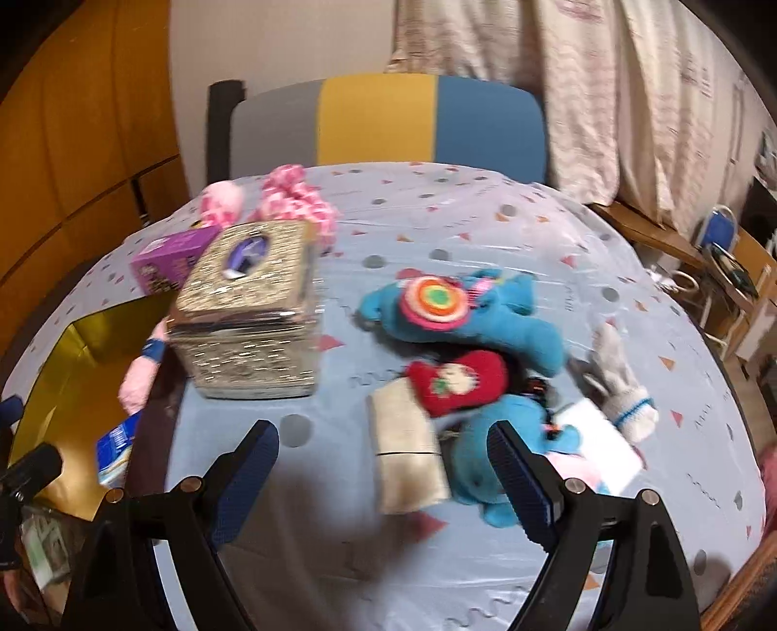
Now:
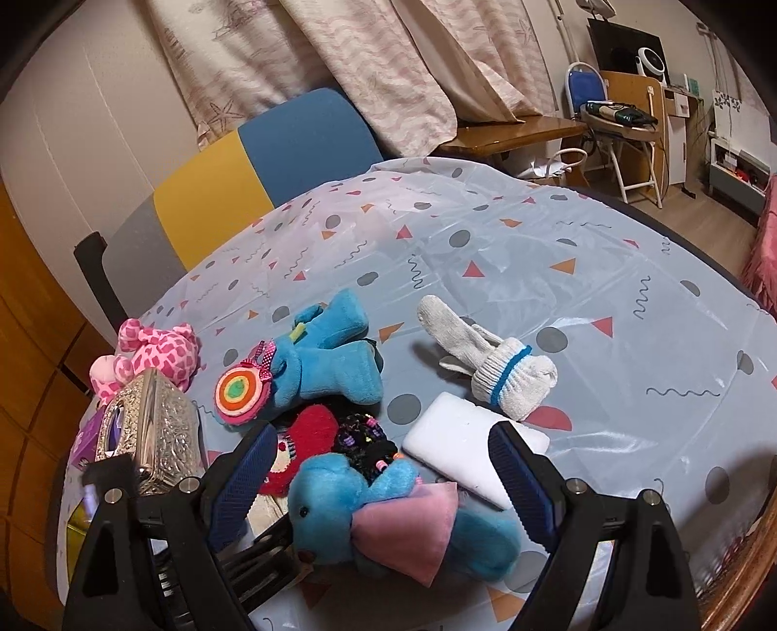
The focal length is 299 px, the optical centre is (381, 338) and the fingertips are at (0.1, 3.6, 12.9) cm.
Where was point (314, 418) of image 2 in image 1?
[495, 363]
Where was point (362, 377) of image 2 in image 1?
[557, 353]
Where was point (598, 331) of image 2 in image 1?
[672, 418]
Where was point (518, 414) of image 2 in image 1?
[631, 439]
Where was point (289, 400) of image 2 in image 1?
[471, 335]
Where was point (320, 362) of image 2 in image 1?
[517, 321]
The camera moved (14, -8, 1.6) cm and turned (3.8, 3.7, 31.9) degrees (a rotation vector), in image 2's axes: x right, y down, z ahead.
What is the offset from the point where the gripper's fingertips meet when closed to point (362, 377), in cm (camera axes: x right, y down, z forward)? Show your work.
Same point in image 1: (557, 353)
Lens distortion: too large to triangulate
Depth by eye ≈ 22.2 cm
Right of the camera = (x - centre x) × depth / focal length = (362 - 381) × 22.2 / 299 = -1.4 cm
Down from the camera = (y - centre y) × depth / focal length = (377 - 338) × 22.2 / 299 = 2.9 cm
From the fingertips = (right, down, depth) - fingertips = (-1.4, 2.9, 22.2) - (0.1, 3.6, 12.9) = (-1.5, -0.7, 9.3) cm
Between the fingers? no
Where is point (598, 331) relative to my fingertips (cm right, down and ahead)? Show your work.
Same point in image 1: (672, 418)
Lens distortion: too large to triangulate
Depth by eye ≈ 22.7 cm
Right of the camera ≈ 20.3 cm
Down from the camera ≈ -0.7 cm
From the fingertips = (right, down, depth) - fingertips = (20.3, -0.7, 22.7) - (0.1, 3.6, 12.9) = (20.2, -4.3, 9.8) cm
Between the fingers? no
